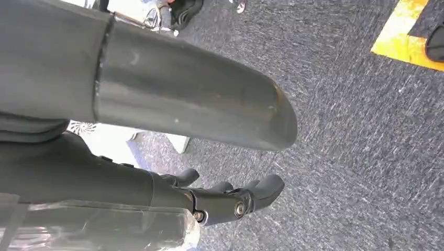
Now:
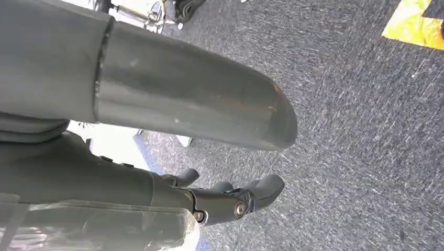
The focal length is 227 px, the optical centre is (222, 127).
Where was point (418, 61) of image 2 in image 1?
[404, 77]
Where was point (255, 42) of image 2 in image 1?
[250, 52]
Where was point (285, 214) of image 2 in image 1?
[278, 222]
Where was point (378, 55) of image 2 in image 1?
[367, 69]
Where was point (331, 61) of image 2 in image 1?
[323, 73]
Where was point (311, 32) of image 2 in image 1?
[304, 45]
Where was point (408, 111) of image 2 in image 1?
[395, 123]
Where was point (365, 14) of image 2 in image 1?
[355, 30]
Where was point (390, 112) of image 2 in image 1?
[379, 124]
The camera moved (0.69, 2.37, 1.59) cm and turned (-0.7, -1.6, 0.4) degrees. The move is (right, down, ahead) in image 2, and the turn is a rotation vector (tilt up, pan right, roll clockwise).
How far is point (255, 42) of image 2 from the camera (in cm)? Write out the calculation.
Same point in image 1: (250, 52)
Lens distortion: small
Corrected for the turn = (250, 52) rotated by (0.7, 1.6, -0.4) degrees = (256, 48)
Shift in y = 48 - 42 = 6 px, too small to triangulate
Estimated depth: about 103.5 cm
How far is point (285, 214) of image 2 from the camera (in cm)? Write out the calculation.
Same point in image 1: (278, 222)
Lens distortion: small
Corrected for the turn = (278, 222) rotated by (0.7, 1.6, -0.4) degrees = (285, 219)
Shift in y = 219 - 214 = 5 px, too small to triangulate
Estimated depth: about 89.4 cm
